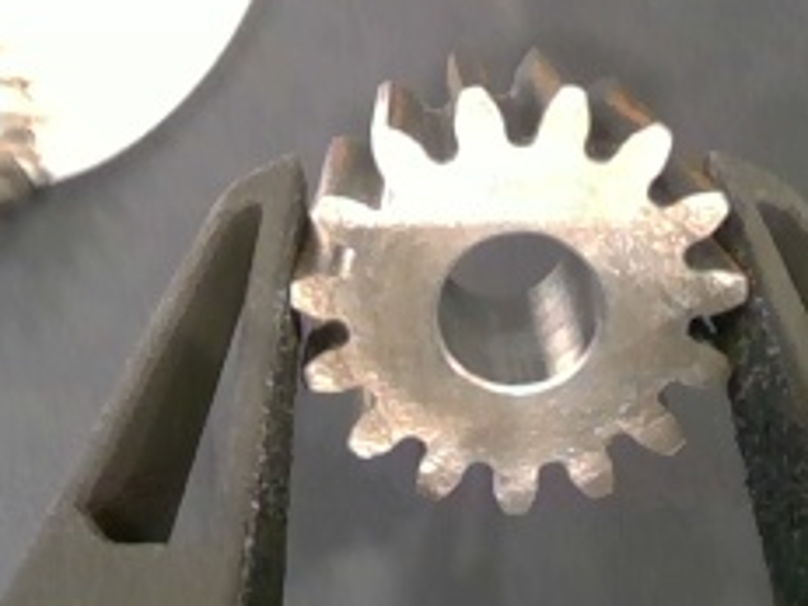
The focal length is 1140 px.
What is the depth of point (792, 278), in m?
0.105
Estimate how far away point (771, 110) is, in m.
0.216
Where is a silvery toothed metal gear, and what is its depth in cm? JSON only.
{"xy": [512, 369], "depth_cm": 10.9}
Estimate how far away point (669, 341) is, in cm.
10.5
